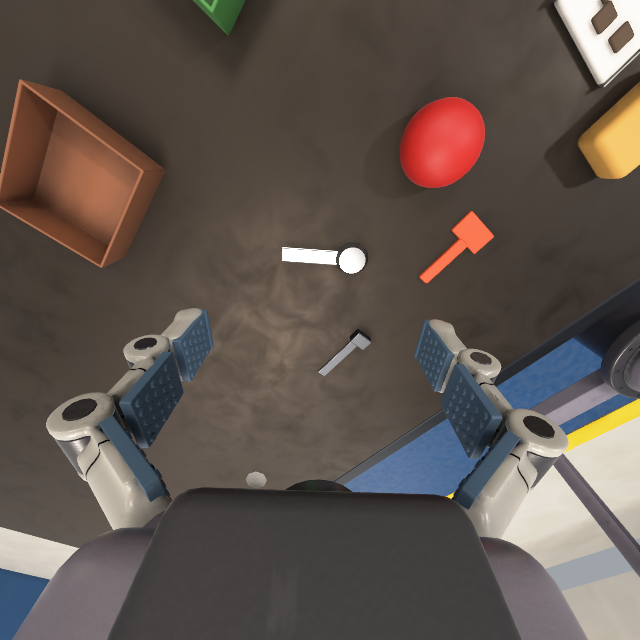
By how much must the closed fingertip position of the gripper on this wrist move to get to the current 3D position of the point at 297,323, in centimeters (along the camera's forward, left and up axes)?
(26.7, 3.2, 0.1)

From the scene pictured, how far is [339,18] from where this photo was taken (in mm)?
245

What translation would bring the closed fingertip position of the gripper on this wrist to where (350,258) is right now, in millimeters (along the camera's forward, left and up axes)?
(205, -41, 84)

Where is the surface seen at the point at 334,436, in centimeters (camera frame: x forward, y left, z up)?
(53.7, -2.9, -23.1)

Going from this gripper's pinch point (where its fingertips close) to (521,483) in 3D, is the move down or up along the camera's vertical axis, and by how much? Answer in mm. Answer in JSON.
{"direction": "down", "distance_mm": 38}

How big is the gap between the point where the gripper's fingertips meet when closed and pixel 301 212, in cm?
23.3

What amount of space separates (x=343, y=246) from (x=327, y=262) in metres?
0.029

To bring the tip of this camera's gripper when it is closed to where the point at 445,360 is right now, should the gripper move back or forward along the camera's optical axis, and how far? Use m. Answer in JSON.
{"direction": "back", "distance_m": 0.027}

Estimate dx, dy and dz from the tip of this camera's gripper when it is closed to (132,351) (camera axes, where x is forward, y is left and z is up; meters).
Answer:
(-0.040, 0.067, -0.005)

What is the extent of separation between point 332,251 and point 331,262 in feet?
0.047

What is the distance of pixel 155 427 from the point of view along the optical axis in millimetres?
95

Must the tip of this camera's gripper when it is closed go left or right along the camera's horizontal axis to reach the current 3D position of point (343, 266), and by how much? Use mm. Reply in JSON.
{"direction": "right", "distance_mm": 33}

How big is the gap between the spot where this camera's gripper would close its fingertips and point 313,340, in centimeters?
28.3

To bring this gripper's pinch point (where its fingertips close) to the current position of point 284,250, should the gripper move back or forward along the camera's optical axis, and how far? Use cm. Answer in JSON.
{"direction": "forward", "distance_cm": 20.7}

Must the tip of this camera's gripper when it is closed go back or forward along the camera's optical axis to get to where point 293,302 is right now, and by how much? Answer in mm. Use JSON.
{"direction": "forward", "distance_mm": 249}

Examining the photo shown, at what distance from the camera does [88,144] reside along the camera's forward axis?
0.292 metres

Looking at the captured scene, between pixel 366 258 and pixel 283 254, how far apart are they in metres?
0.107

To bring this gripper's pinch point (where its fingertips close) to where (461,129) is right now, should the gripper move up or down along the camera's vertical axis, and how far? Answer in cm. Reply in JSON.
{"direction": "up", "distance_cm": 17.7}

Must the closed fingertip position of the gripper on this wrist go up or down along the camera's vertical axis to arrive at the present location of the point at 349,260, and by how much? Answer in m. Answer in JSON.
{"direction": "up", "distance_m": 0.082}

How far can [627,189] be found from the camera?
0.315m
